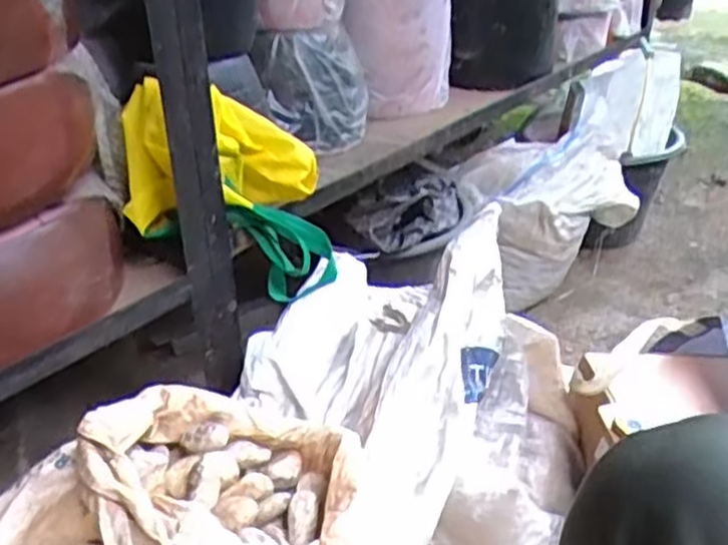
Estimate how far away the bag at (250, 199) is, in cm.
82.9
